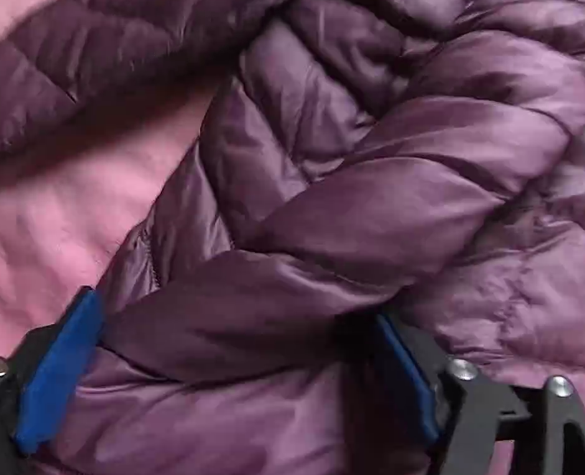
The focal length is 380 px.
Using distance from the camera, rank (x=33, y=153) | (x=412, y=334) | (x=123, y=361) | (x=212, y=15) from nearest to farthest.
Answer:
(x=412, y=334)
(x=123, y=361)
(x=212, y=15)
(x=33, y=153)

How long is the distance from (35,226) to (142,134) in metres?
0.09

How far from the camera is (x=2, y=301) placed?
19.4cm

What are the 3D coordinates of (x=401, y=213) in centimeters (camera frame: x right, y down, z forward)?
(3.1, -0.6, 10.5)

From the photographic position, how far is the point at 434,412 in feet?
0.24

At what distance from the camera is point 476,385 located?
0.248 ft

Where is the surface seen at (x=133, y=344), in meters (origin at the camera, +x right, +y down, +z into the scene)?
(-0.052, 0.038, 0.119)

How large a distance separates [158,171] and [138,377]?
0.377 feet

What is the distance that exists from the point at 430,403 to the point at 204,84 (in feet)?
0.63

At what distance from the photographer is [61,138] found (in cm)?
20.4

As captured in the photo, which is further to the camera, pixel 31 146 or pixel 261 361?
pixel 31 146

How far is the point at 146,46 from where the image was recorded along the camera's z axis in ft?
0.56

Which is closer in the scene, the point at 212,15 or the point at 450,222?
the point at 450,222

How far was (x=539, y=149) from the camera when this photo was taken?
0.353 ft

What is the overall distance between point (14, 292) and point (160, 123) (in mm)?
142

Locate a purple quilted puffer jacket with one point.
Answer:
[412, 126]

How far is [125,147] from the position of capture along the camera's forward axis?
0.20 meters

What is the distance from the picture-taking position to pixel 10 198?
0.20m
